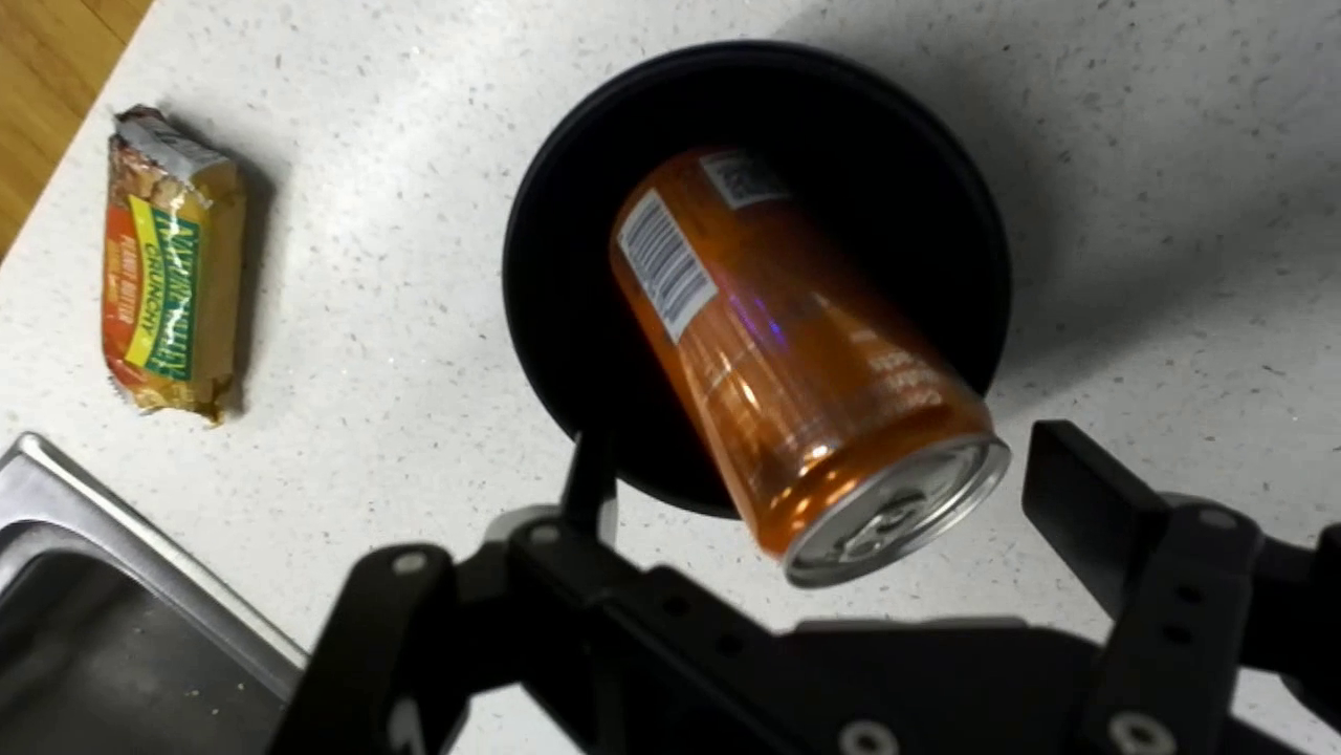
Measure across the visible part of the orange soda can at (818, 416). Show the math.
Physical size ≈ 10.4 cm
Edges: (624, 203), (929, 539)
Apparent size = √((929 - 624)² + (539 - 203)²) = 454 px
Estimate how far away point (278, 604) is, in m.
0.363
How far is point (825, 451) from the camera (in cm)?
14.0
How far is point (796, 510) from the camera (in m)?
0.142
